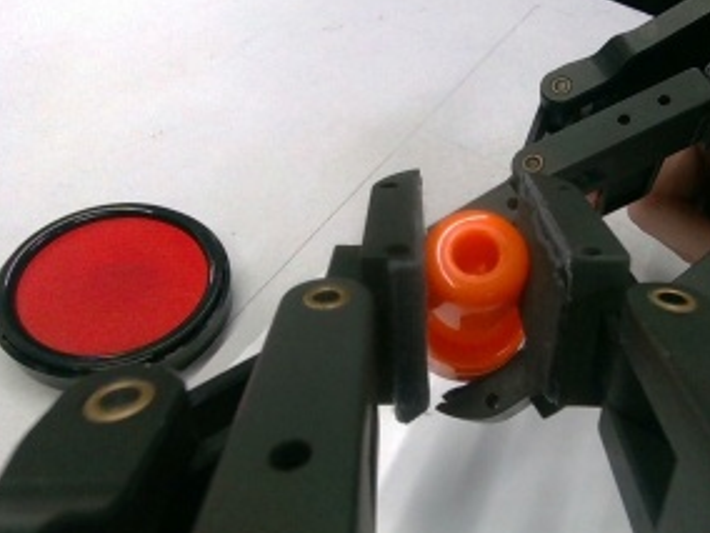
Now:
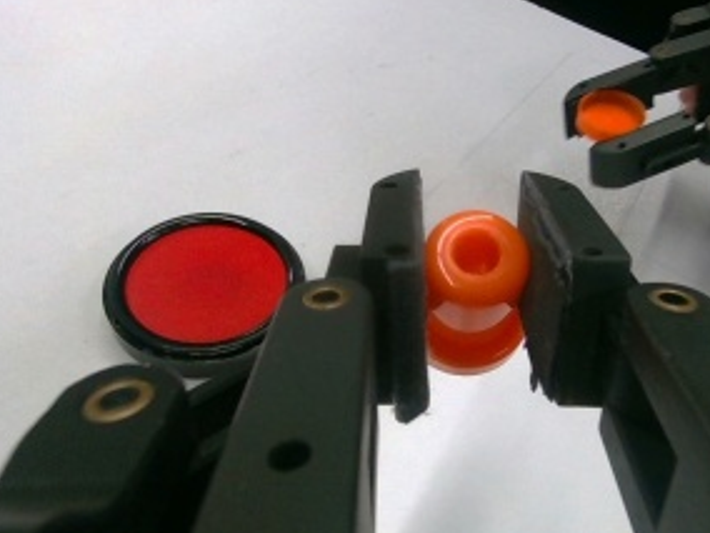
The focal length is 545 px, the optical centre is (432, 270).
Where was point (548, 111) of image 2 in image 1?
[511, 71]
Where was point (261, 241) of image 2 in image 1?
[181, 234]
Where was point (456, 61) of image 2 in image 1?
[409, 20]
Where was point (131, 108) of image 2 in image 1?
[35, 89]
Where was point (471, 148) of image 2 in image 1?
[424, 116]
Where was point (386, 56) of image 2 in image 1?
[330, 17]
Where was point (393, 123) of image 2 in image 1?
[338, 92]
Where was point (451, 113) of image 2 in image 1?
[402, 78]
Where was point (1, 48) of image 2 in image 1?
out of view
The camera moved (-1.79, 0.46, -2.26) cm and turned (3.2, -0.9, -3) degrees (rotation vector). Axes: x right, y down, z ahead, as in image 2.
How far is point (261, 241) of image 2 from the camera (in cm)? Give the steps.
Match in image 1: (181, 234)
Lens distortion: small
Corrected for the turn = (181, 234) rotated by (-3.2, 0.9, 3) degrees = (193, 252)
Parallax in x = 193 - 261 = -68 px
Pixels from centre = 193 - 432 = -239 px
Depth = (focal length · move right - pixels from centre · move ahead) / parallax = (545 · (-1.79) - (-239) · (-2.26)) / (-68) = (-975.55 - 540.14) / (-68) = -1515.69 / (-68) = 22.3 cm
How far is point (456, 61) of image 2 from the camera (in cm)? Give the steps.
Match in image 1: (409, 20)
Lens distortion: small
Corrected for the turn = (409, 20) rotated by (-3.2, 0.9, 3) degrees = (430, 55)
Parallax in x = 430 - 456 = -26 px
Pixels from centre = 430 - 432 = -2 px
Depth = (focal length · move right - pixels from centre · move ahead) / parallax = (545 · (-1.79) - (-2) · (-2.26)) / (-26) = (-975.55 - 4.52) / (-26) = -980.07 / (-26) = 37.7 cm
